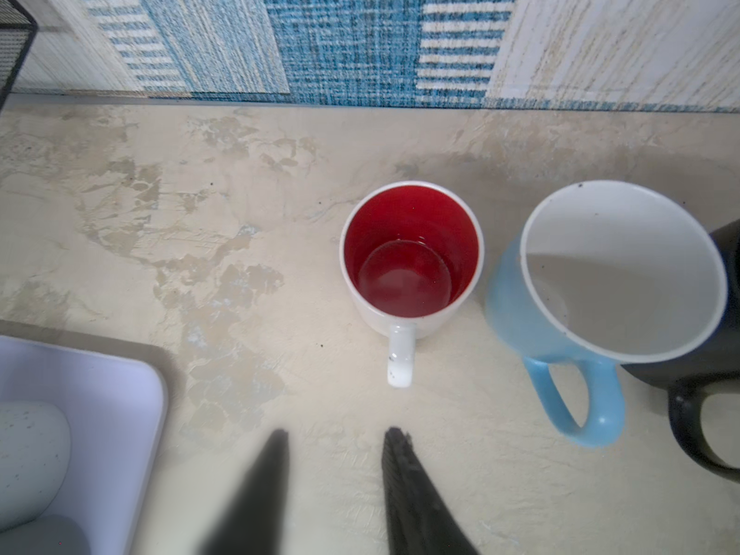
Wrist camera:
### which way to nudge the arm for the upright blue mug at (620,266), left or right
right

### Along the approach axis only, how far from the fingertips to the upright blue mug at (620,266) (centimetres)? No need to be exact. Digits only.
10

